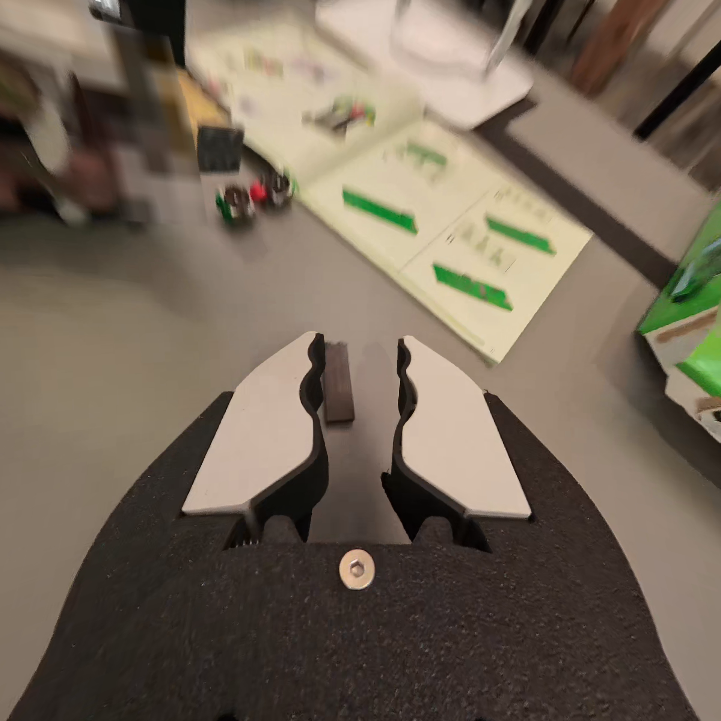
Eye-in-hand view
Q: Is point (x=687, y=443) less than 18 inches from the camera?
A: yes
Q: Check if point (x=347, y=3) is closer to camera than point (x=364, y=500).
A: no
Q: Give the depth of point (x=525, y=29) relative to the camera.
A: 74.8 inches
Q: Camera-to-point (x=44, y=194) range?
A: 7.0 inches
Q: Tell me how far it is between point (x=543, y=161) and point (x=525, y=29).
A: 102.5 inches
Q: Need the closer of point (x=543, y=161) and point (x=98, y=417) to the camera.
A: point (x=98, y=417)
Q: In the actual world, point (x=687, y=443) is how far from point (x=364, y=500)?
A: 9.4 inches
